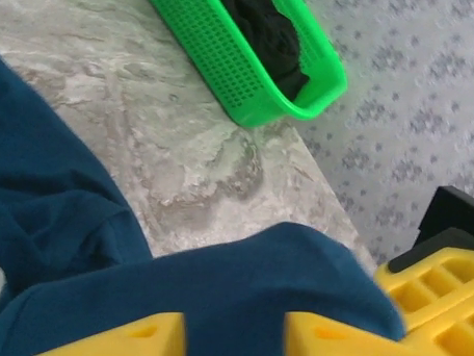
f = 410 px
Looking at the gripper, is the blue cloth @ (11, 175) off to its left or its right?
Looks like left.

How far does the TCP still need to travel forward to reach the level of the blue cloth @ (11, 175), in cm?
Around 21.2 centimetres forward.

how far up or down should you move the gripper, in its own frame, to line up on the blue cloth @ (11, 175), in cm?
Go 5.8 centimetres down.

